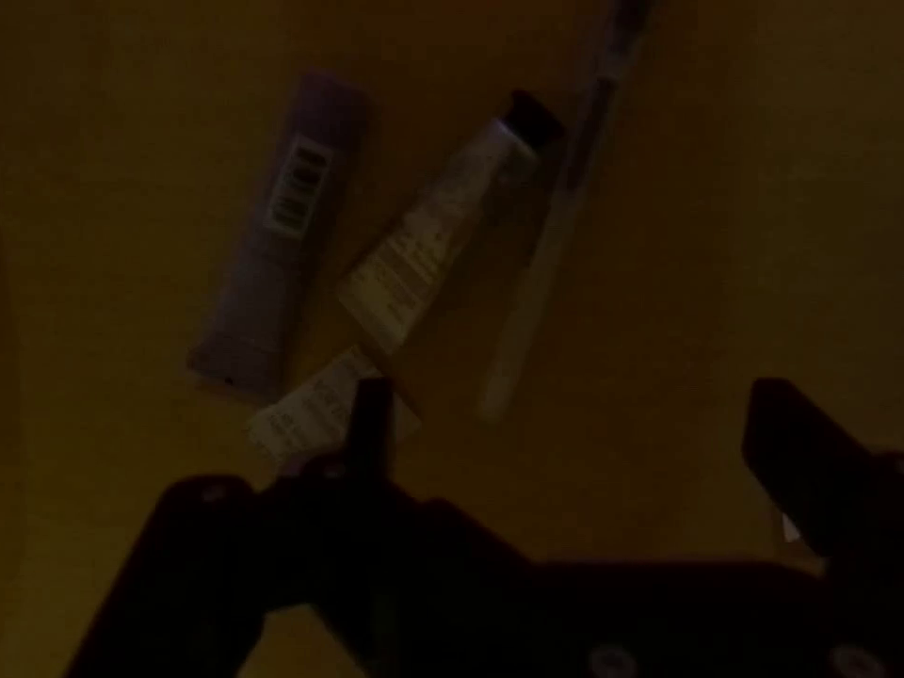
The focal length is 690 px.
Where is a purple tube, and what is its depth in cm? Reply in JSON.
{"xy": [238, 356], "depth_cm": 20.4}
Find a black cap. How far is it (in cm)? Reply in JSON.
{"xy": [531, 121], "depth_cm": 18.2}
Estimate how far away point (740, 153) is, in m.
0.192
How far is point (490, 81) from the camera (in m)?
0.189
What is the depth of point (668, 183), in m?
0.194
